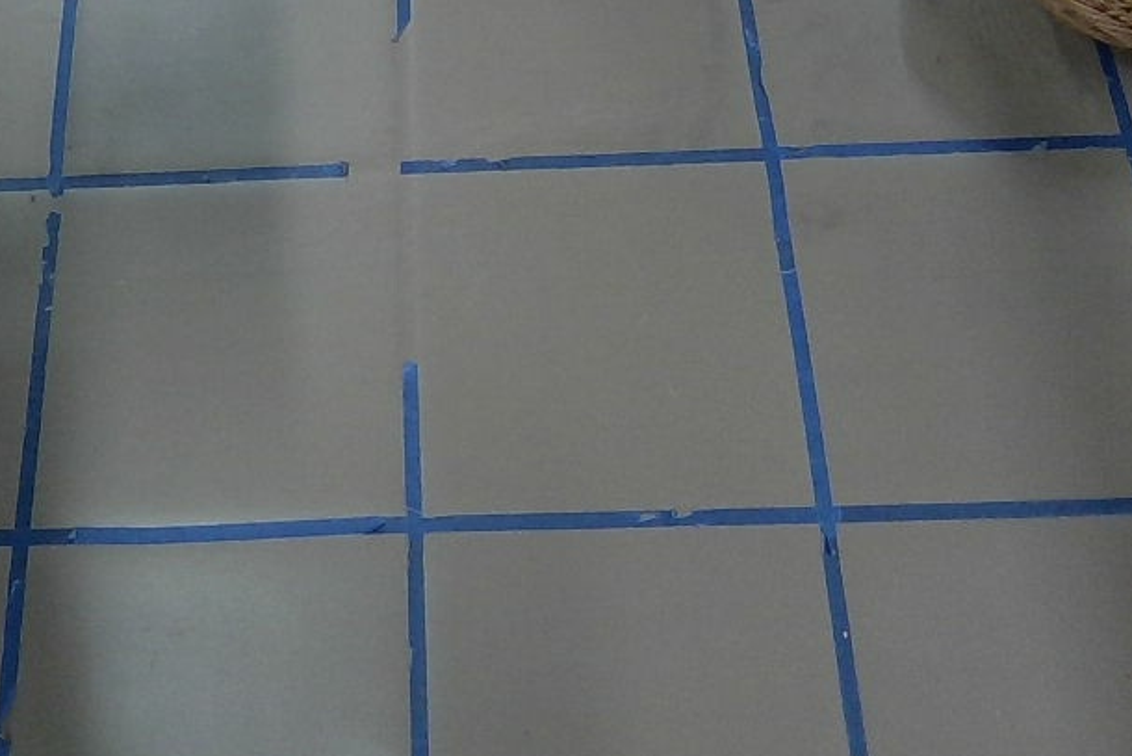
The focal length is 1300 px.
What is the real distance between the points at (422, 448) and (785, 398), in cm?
22.8
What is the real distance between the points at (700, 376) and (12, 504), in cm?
43.7
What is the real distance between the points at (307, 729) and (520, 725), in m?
0.122
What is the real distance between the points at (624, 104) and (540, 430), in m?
0.238
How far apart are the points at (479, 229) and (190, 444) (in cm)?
23.4
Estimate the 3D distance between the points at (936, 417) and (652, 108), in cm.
26.7
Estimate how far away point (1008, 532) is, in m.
0.767
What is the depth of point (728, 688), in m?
0.739
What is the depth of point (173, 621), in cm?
77.0
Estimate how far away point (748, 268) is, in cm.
84.0
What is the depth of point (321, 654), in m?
0.755
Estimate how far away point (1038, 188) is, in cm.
85.4
